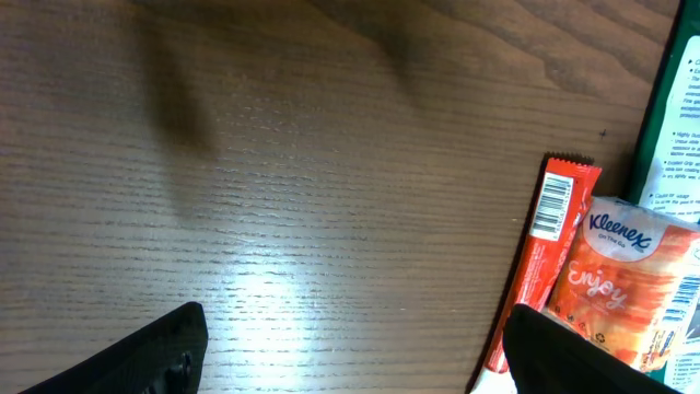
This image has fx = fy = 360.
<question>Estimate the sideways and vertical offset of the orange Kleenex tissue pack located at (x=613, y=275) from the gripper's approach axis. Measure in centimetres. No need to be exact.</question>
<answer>13 right; 4 down</answer>
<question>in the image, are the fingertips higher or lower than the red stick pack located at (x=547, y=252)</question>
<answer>Lower</answer>
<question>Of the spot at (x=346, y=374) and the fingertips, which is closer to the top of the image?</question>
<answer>The fingertips</answer>
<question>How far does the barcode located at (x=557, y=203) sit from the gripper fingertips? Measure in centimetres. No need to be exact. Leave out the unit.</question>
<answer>14</answer>
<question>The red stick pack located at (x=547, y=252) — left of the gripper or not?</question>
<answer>Nope</answer>
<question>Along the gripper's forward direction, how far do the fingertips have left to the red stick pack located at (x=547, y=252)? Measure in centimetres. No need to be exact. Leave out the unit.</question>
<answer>8</answer>
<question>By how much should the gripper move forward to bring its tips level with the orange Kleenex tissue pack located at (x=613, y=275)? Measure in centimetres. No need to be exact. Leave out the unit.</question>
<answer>7</answer>
